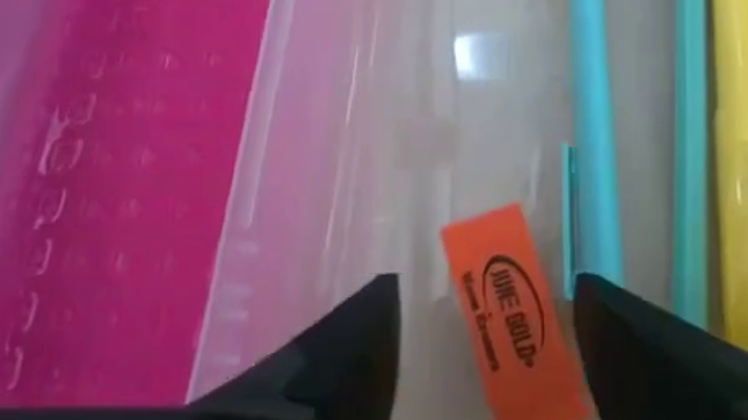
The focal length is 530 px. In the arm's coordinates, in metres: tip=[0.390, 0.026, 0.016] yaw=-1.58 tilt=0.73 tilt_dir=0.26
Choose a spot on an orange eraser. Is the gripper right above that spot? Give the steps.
Orange eraser: at (526, 360)
Spot straight below the gripper: (495, 305)
Error right in the picture ~ 0.006 m
Error up in the picture ~ -0.011 m
Picture right, in the arm's axes = (cos(yaw), sin(yaw)) = (cos(-1.58), sin(-1.58)) = (-0.009, -1.000)
Picture up, in the arm's axes = (-sin(yaw), cos(yaw)) = (1.000, -0.009)
Move = error right * picture right + error up * picture up = 0.006 * (-0.009, -1.000) + (-0.011) * (1.000, -0.009) = (-0.011, -0.006) m
New position = tip + move = (0.390, 0.026) + (-0.011, -0.006) = (0.379, 0.020) m
Distance to move = sqrt((-0.011)**2 + (-0.006)**2) = 0.013 m
Lined up (within 0.02 m)? 0.013 < 0.02, so yes
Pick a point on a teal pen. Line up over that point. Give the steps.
Teal pen: at (690, 120)
Spot straight below the gripper: (495, 305)
Error right in the picture ~ 0.046 m
Error up in the picture ~ 0.040 m
Picture right, in the arm's axes = (cos(yaw), sin(yaw)) = (cos(-1.58), sin(-1.58)) = (-0.009, -1.000)
Picture up, in the arm's axes = (-sin(yaw), cos(yaw)) = (1.000, -0.009)
Move = error right * picture right + error up * picture up = 0.046 * (-0.009, -1.000) + 0.040 * (1.000, -0.009) = (0.040, -0.046) m
New position = tip + move = (0.390, 0.026) + (0.040, -0.046) = (0.430, -0.020) m
Distance to move = sqrt(0.040**2 + (-0.046)**2) = 0.061 m
Lined up already (within 0.02 m)? 0.061 >= 0.02, so no
